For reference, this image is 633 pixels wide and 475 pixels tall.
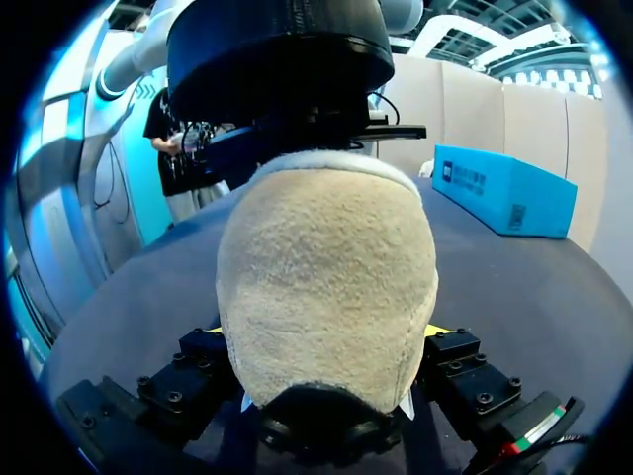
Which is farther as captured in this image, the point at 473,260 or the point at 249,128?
the point at 473,260

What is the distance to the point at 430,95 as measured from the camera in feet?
4.611

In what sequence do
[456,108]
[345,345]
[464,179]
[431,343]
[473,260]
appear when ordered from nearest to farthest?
1. [345,345]
2. [431,343]
3. [473,260]
4. [464,179]
5. [456,108]

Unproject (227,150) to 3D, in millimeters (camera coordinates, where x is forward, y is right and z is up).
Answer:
(96, -56, 50)

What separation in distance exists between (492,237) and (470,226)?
2.10 inches

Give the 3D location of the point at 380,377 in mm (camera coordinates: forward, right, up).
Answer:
(51, 15, -40)

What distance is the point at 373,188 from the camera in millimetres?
55

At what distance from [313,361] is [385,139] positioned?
112 mm

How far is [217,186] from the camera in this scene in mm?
1001

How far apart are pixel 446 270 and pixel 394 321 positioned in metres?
0.191

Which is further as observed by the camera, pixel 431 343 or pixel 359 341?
pixel 431 343

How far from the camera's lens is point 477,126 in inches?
56.06

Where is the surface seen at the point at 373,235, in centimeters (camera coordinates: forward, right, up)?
(5.3, 1.1, 0.2)

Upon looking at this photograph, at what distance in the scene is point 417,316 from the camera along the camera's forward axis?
2.25 inches

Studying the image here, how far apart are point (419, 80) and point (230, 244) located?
2160 mm

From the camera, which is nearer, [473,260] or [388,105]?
[473,260]

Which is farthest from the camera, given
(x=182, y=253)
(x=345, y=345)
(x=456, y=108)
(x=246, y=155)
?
(x=456, y=108)

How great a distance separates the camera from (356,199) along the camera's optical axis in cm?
5.3

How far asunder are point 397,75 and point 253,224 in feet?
6.921

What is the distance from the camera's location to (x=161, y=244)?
0.909 ft

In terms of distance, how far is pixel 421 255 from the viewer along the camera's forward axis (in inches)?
2.29

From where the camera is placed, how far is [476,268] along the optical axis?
206mm

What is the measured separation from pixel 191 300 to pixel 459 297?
26.3cm
